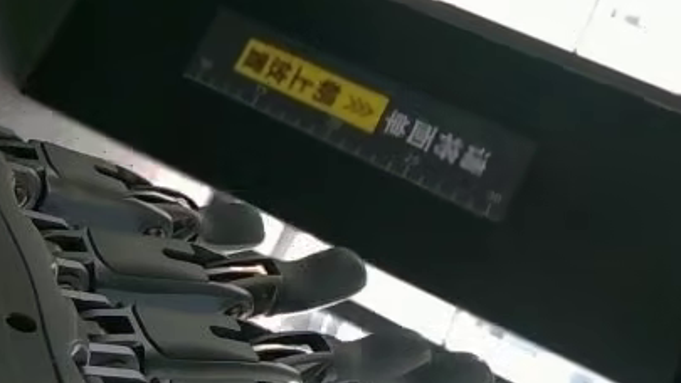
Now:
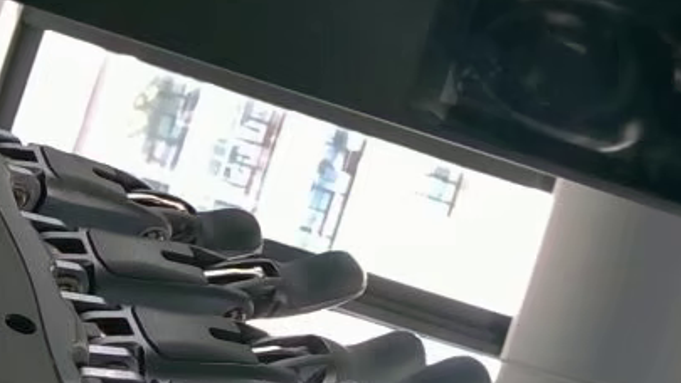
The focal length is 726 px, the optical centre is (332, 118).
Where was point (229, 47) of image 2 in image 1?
[478, 290]
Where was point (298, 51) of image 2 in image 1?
[553, 303]
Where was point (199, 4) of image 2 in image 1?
[451, 240]
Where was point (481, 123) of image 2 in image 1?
out of view
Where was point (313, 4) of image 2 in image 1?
[572, 254]
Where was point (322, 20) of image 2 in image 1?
[581, 273]
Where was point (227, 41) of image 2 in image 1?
[477, 283]
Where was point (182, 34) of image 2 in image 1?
[430, 270]
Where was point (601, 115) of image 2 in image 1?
out of view
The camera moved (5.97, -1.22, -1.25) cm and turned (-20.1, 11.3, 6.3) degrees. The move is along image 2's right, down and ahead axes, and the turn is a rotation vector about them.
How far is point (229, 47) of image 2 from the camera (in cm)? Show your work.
Same point in image 1: (478, 290)
Lens distortion: small
Corrected for the turn = (478, 290) rotated by (20.1, -11.3, -6.3) degrees = (334, 22)
Parallax in x = 334 - 229 = 105 px
Pixels from centre = 334 - 332 = 2 px
Depth = (focal length * move right - pixels from centre * move ahead) / parallax = (726 * 5.97 - 2 * (-1.25)) / 105 = (4334.22 - (-2.5)) / 105 = 4336.72 / 105 = 41.3 cm
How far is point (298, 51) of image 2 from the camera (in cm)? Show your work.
Same point in image 1: (553, 303)
Lens distortion: small
Corrected for the turn = (553, 303) rotated by (20.1, -11.3, -6.3) degrees = (404, 26)
Parallax in x = 404 - 298 = 106 px
Pixels from centre = 404 - 332 = 72 px
Depth = (focal length * move right - pixels from centre * move ahead) / parallax = (726 * 5.97 - 72 * (-1.25)) / 106 = (4334.22 - (-90)) / 106 = 4424.22 / 106 = 41.7 cm
